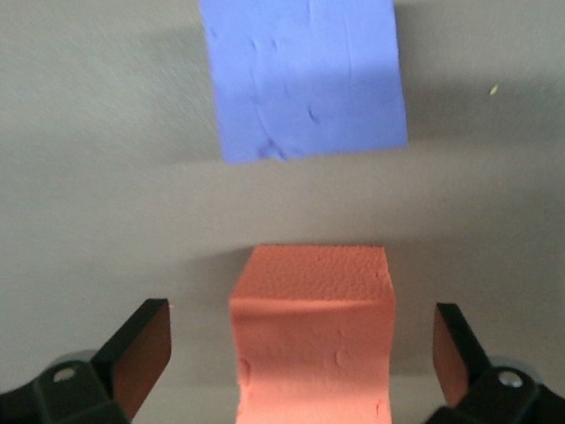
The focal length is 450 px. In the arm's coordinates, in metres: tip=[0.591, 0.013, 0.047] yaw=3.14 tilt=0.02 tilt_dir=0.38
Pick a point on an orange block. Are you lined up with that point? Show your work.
Orange block: pixel (312, 310)
Going straight down, the gripper lands at: (302, 327)
Offset right in the image: about 0.004 m
Offset up in the image: about 0.011 m
Image right, in the arm's axes = (cos(yaw), sin(yaw)) = (cos(3.14), sin(3.14)) = (-1.000, 0.002)
Image up, in the arm's axes = (-sin(yaw), cos(yaw)) = (-0.002, -1.000)
Move = offset right * image right + offset up * image up = 0.004 * (-1.000, 0.002) + 0.011 * (-0.002, -1.000) = (-0.004, -0.011) m
Target = tip + move = (0.591, 0.013) + (-0.004, -0.011) = (0.587, 0.002) m
Distance to move = sqrt((-0.004)^2 + (-0.011)^2) = 0.012 m
Lined up (within 0.02 m)? 0.012 < 0.02, so yes
